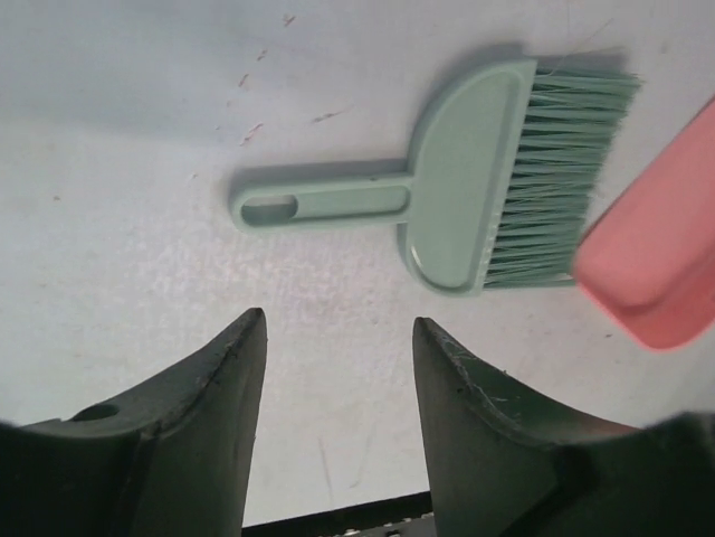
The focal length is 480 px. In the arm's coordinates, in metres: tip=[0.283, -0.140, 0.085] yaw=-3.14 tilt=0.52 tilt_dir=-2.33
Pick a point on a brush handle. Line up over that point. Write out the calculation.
Brush handle: pixel (322, 204)
Going straight down, the gripper lands at: (277, 231)
Error right in the image ≈ 0.021 m
Error up in the image ≈ 0.009 m
Image right, in the arm's axes = (cos(yaw), sin(yaw)) = (cos(-3.14), sin(-3.14)) = (-1.000, -0.002)
Image up, in the arm's axes = (-sin(yaw), cos(yaw)) = (0.002, -1.000)
Move = error right · image right + error up · image up = 0.021 · (-1.000, -0.002) + 0.009 · (0.002, -1.000) = (-0.021, -0.009) m
New position = tip + move = (0.283, -0.140) + (-0.021, -0.009) = (0.262, -0.149) m
Length of the move = √((-0.021)² + (-0.009)²) = 0.023 m
Lined up before moving (within 0.02 m)? 0.023 ≥ 0.02, so no
